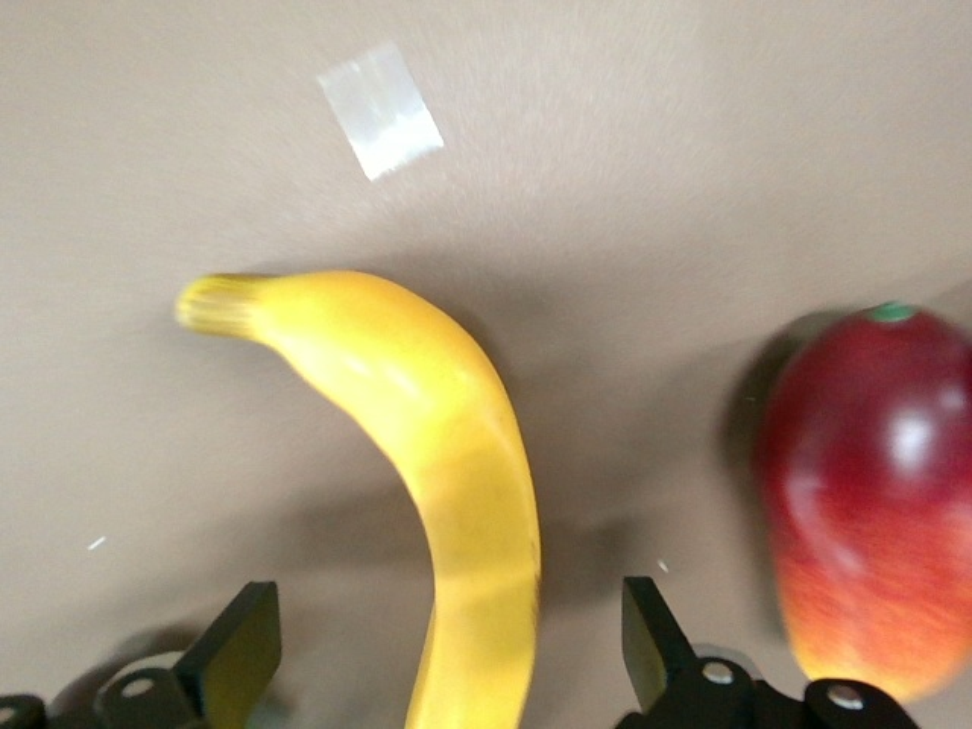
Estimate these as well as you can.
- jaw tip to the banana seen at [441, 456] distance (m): 0.042
